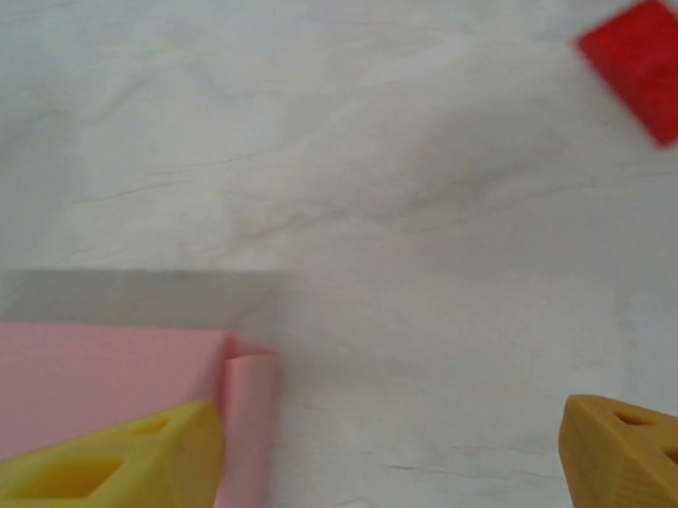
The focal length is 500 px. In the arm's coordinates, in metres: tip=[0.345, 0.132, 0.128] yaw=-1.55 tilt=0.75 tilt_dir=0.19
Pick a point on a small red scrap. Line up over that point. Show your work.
Small red scrap: at (663, 72)
Going straight down, the gripper lands at: (432, 401)
Error right in the picture ≈ 0.098 m
Error up in the picture ≈ 0.125 m
Picture right, in the arm's axes = (cos(yaw), sin(yaw)) = (cos(-1.55), sin(-1.55)) = (0.021, -1.000)
Picture up, in the arm's axes = (-sin(yaw), cos(yaw)) = (1.000, 0.021)
Move = error right × picture right + error up × picture up = 0.098 × (0.021, -1.000) + 0.125 × (1.000, 0.021) = (0.127, -0.095) m
Target = tip + move = (0.345, 0.132) + (0.127, -0.095) = (0.472, 0.037) m
Distance to move = √(0.127² + (-0.095)²) = 0.159 m
Lined up before moving (within 0.02 m)? 0.159 ≥ 0.02, so no
